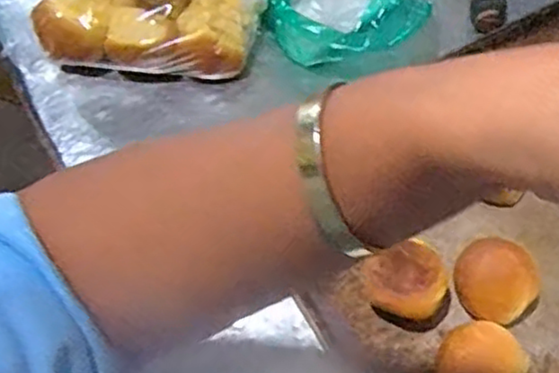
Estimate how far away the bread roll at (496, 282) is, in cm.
51.9
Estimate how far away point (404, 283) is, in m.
0.487
